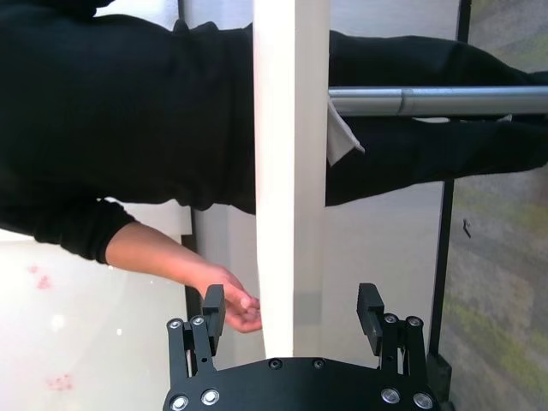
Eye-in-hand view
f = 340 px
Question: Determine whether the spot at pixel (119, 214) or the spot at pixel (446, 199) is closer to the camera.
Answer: The spot at pixel (119, 214)

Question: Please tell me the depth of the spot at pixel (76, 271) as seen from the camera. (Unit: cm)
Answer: About 121.1 centimeters

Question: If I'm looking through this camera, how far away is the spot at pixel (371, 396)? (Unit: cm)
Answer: About 10.7 centimeters

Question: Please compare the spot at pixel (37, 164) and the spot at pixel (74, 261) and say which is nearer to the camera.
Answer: The spot at pixel (37, 164)

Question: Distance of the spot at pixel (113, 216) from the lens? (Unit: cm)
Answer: About 62.3 centimeters

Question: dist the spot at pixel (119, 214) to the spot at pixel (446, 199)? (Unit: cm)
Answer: About 119.1 centimeters

